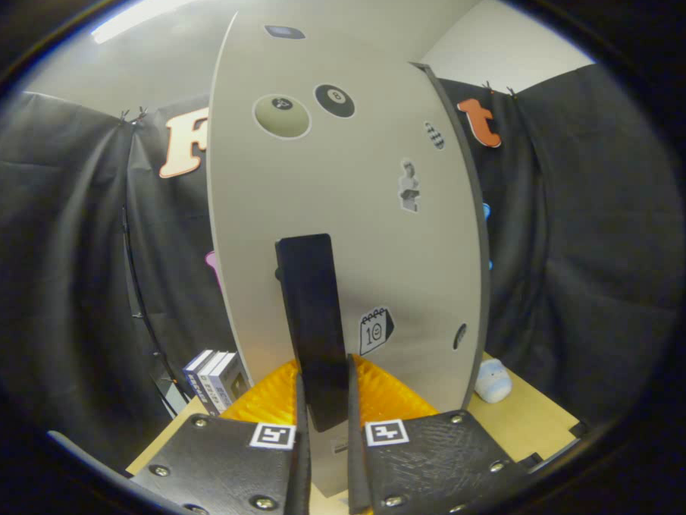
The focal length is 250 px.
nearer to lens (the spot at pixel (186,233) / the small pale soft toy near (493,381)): small pale soft toy near (493,381)
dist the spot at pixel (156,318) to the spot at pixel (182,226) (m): 0.40
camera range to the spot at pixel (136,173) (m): 0.65
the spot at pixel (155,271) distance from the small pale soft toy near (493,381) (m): 1.17
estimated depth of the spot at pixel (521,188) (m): 0.80
